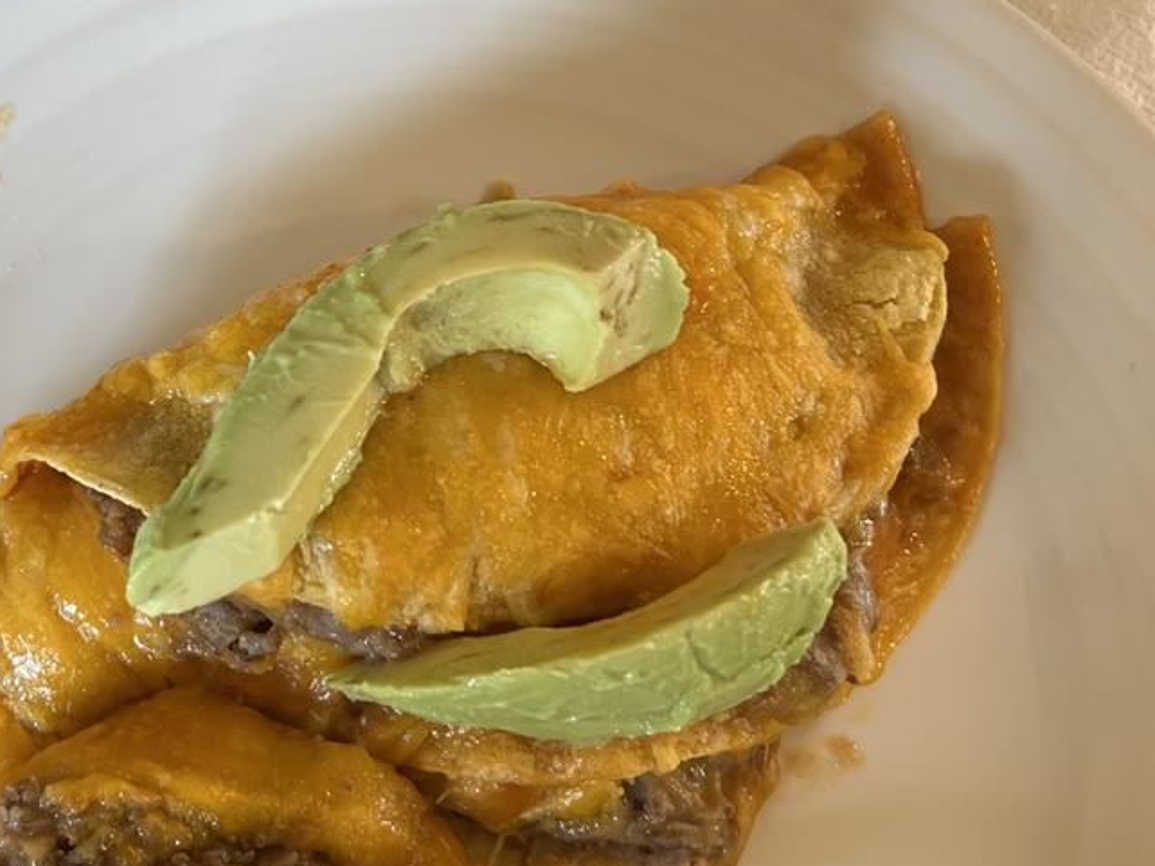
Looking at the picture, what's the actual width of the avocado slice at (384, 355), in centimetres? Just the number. 1.8
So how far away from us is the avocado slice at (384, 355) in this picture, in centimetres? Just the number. 34.6
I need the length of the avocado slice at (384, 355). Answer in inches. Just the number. 3.2
